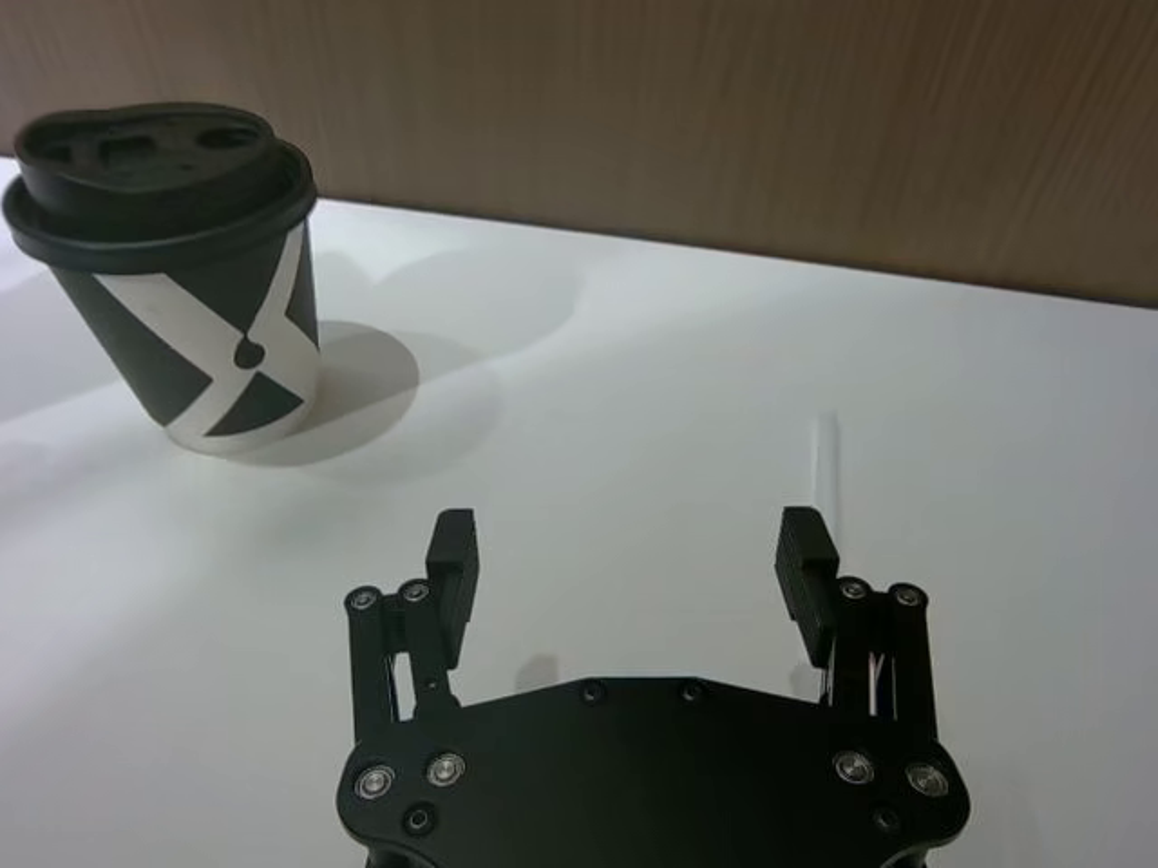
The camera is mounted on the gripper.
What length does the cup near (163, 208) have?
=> 11.3 centimeters.
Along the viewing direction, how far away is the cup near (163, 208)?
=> 20.4 centimeters.
